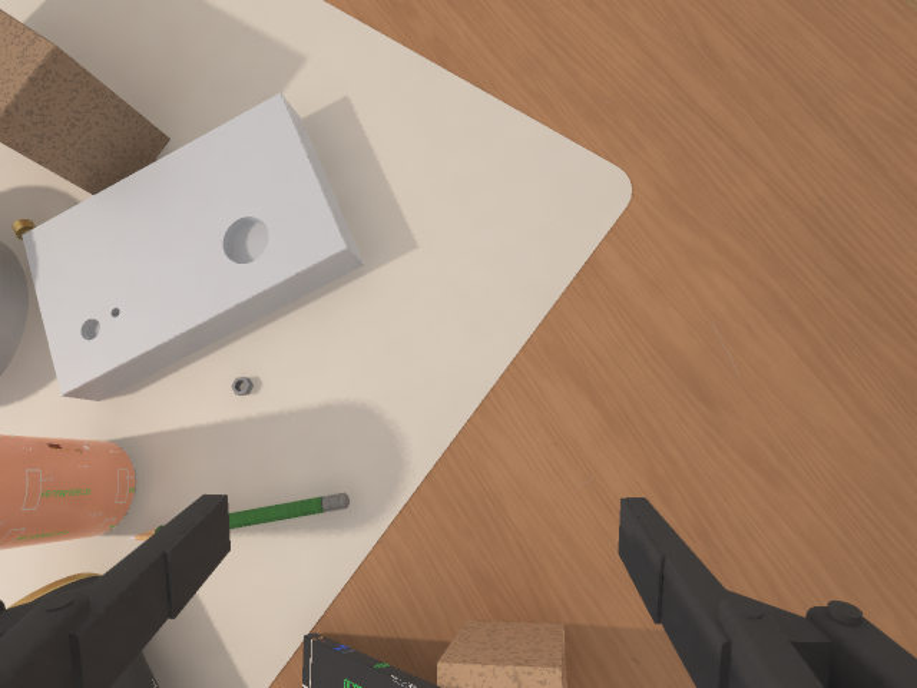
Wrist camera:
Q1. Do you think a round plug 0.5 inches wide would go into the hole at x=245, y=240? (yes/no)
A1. Yes.

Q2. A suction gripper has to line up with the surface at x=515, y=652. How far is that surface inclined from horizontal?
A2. About 90°.

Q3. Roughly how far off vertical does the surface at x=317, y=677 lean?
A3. About 51°.

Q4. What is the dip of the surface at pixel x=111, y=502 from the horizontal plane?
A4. About 90°.

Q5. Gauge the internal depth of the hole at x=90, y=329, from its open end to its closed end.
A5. About 0.2 inches.

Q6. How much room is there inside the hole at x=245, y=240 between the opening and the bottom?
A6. About 0.3 inches.

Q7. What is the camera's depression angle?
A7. About 74°.

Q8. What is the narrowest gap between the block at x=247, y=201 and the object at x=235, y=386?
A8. About 1.1 inches.

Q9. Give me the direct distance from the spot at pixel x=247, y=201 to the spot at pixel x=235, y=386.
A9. About 4.1 inches.

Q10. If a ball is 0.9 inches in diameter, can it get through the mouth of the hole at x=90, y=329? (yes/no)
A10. No.

